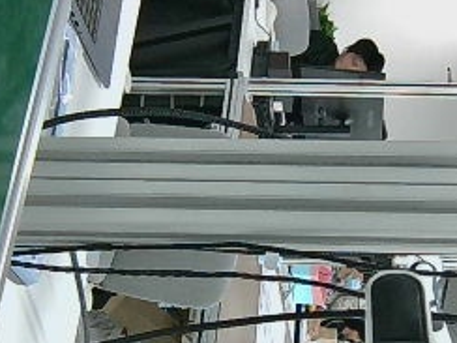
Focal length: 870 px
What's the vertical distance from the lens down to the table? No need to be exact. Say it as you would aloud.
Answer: thirteen centimetres
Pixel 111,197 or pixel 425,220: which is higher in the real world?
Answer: pixel 425,220
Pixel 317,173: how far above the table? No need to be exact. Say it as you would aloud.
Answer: twelve centimetres
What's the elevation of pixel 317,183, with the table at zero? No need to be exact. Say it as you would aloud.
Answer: twelve centimetres
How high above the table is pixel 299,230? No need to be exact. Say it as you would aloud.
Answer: eleven centimetres
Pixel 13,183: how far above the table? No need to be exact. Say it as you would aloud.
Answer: zero centimetres
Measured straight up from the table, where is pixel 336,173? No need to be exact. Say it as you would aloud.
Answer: thirteen centimetres
